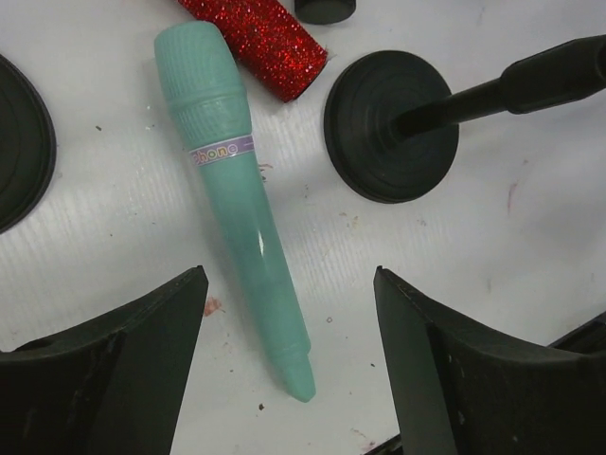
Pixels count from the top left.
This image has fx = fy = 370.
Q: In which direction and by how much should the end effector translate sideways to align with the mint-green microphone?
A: For the mint-green microphone: 4.5 centimetres left.
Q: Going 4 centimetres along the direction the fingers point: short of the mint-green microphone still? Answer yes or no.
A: yes
